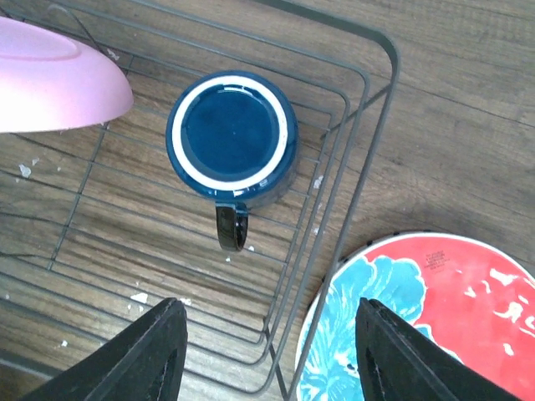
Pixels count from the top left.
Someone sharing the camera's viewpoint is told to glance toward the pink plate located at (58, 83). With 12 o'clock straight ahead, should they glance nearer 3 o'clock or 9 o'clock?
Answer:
9 o'clock
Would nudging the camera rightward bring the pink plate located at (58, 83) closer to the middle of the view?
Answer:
no
